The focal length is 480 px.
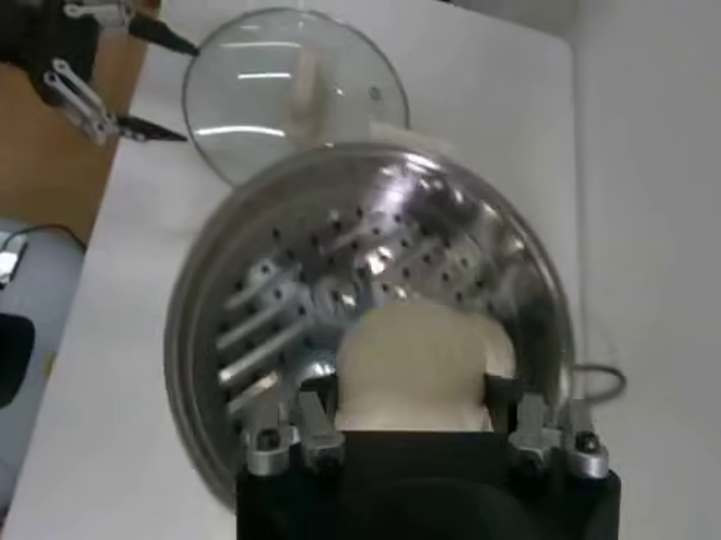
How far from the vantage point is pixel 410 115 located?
2.111 ft

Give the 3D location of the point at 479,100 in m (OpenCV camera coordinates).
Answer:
(0.169, -0.241, 0.674)

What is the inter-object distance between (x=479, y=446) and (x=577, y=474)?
0.03m

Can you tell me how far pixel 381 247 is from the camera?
1.403 ft

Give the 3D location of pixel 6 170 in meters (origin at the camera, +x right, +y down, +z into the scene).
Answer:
(-0.885, -0.248, 1.250)

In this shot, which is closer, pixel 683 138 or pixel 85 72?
pixel 85 72

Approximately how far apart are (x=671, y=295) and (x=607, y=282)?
4.22 inches

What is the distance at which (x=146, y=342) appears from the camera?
0.51 m

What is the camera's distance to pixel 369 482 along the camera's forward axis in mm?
139

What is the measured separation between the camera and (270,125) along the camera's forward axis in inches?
23.66

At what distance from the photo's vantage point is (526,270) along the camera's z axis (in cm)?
38.4

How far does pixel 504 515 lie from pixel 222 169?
0.53 metres

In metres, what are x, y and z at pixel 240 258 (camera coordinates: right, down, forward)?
(-0.097, -0.009, 0.395)

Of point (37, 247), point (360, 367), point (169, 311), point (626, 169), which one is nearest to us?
point (360, 367)

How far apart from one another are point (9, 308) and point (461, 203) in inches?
40.03

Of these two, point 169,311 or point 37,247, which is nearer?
point 169,311

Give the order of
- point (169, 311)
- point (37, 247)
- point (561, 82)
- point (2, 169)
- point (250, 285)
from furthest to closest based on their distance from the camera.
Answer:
point (2, 169), point (37, 247), point (561, 82), point (250, 285), point (169, 311)

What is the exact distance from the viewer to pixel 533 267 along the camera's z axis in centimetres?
37.6

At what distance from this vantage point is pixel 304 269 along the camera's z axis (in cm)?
40.9

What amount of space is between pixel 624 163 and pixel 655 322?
21.2 cm

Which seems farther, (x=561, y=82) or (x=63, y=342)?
(x=561, y=82)

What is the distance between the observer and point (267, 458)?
0.14m

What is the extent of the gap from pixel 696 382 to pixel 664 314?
81 mm
